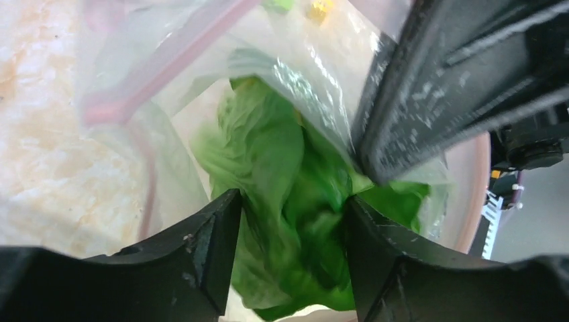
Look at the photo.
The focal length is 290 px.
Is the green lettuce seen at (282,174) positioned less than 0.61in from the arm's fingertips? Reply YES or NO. NO
